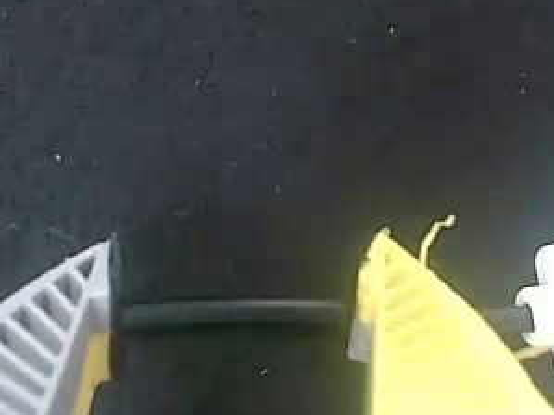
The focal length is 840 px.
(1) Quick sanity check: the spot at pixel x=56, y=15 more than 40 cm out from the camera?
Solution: No.
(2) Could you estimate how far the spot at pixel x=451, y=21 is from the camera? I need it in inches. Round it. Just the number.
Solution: 8
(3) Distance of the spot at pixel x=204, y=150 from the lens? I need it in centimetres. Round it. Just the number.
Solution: 18
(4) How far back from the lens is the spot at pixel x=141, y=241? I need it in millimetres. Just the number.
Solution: 171
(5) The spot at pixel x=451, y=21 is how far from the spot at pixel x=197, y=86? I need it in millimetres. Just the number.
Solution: 64
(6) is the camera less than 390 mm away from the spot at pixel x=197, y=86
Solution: Yes.
